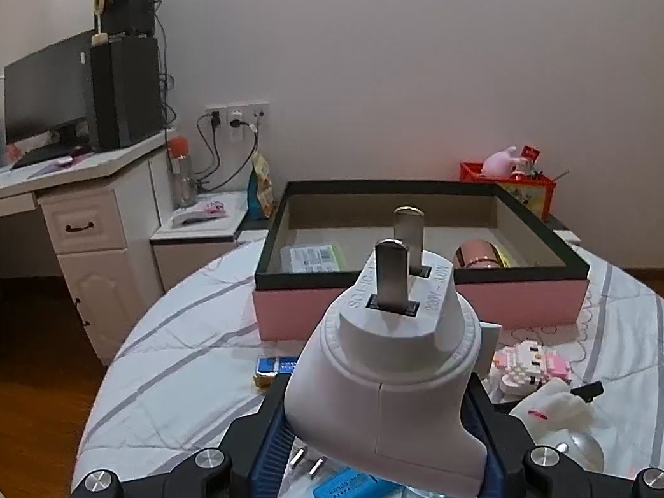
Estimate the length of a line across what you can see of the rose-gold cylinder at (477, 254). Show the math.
Actual size ~ 4.0 cm
Endpoints: (455, 254), (498, 254)
Size in pixels = 498 - 455 = 43 px
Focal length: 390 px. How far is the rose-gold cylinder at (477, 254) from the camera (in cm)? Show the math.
Depth = focal length * actual size / size in pixels = 390 * 4.0 / 43 = 36.3 cm
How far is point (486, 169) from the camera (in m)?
1.336
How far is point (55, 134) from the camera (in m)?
1.106
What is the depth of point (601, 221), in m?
1.630
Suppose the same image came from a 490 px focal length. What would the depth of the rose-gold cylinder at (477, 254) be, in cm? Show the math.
Depth = focal length * actual size / size in pixels = 490 * 4.0 / 43 = 45.6 cm
